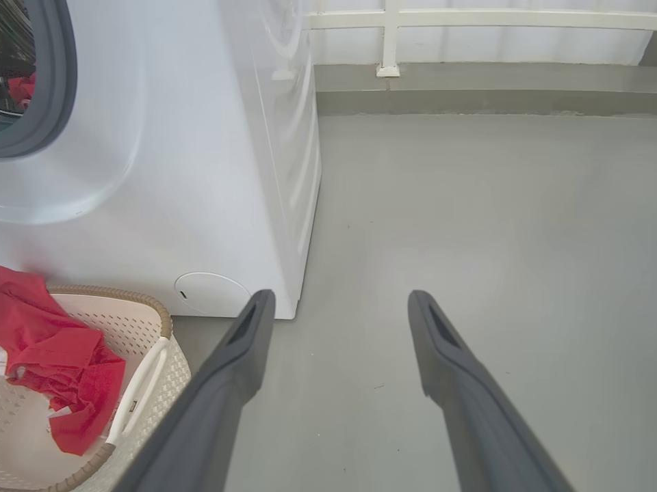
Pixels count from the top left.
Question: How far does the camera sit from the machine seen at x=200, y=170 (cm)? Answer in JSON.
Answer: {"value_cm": 33.7}

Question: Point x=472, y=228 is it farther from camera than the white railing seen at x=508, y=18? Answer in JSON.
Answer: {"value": false}

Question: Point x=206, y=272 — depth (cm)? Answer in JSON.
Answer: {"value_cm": 44.5}

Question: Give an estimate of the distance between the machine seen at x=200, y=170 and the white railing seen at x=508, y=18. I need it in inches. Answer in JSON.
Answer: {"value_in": 42.9}

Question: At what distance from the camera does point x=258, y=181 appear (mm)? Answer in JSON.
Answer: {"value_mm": 344}

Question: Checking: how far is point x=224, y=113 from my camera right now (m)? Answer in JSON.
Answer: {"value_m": 0.294}

